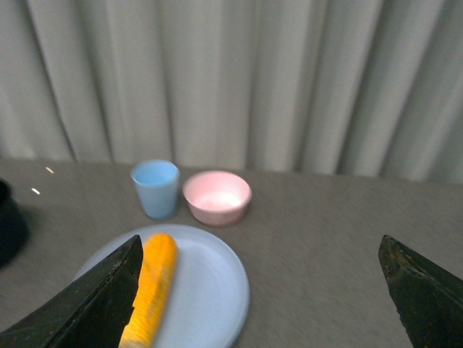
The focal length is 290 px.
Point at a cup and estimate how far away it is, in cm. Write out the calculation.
Position in the image: (155, 177)
Opposite edges: (155, 160), (155, 218)
Apparent span = 218 − 160 = 58 px
True span ≈ 10.5 cm
Distance from the camera = focal length × true span ÷ apparent span = 290 × 10.5 ÷ 58 = 52.5 cm
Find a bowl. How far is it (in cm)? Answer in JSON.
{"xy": [218, 195], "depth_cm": 57.6}
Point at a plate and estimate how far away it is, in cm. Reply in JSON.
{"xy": [206, 311], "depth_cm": 37.0}
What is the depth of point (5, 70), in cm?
55.2
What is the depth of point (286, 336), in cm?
35.3
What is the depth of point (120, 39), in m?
0.508
